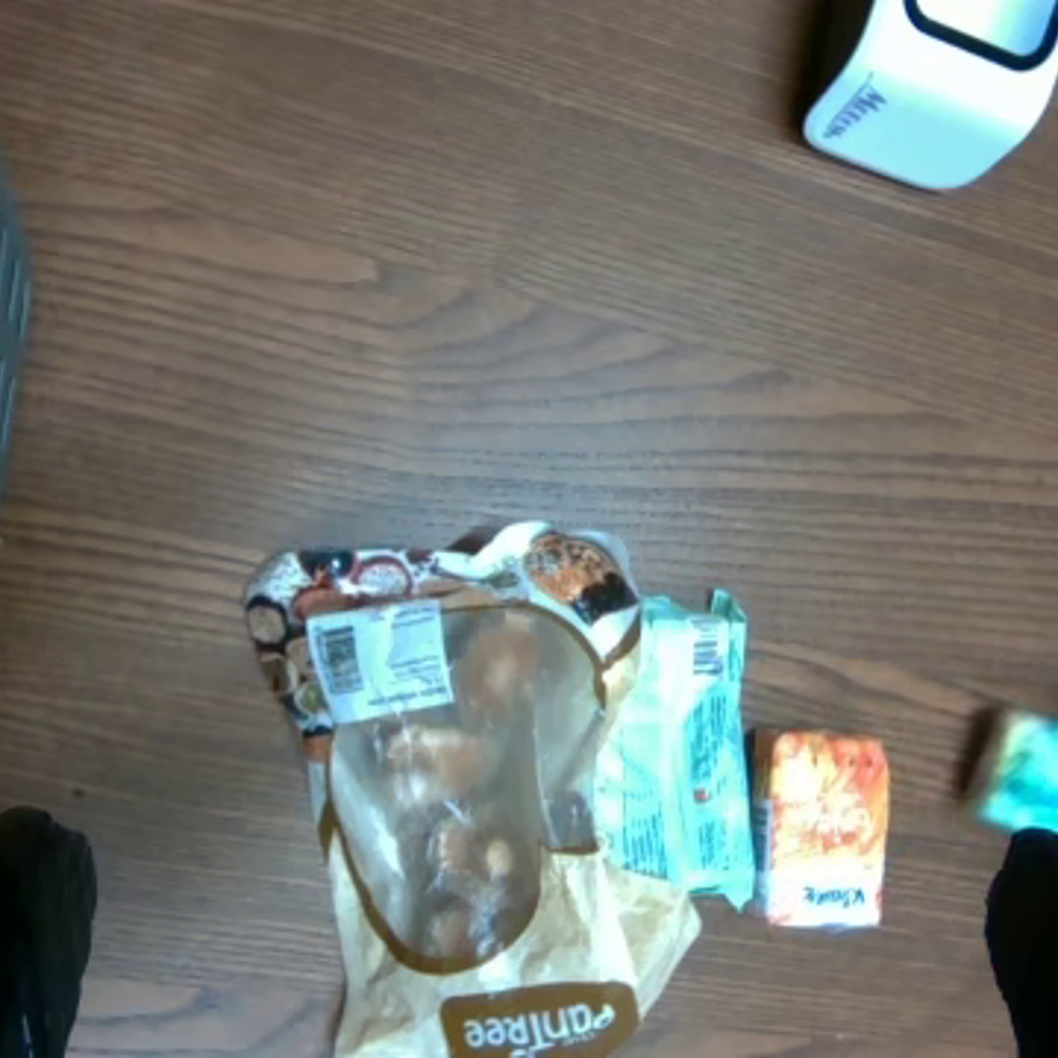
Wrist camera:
> Measuring each object's horizontal distance from the right edge of the image, which is closer, the white barcode label at pixel (x=374, y=648) or the teal packet at pixel (x=668, y=768)?
A) the teal packet
B) the white barcode label
A) the teal packet
> Turn the photo upside down with a half-turn. Is the white barcode label at pixel (x=374, y=648) then to the left or right of the teal packet at pixel (x=668, y=768)?
A) left
B) right
B) right
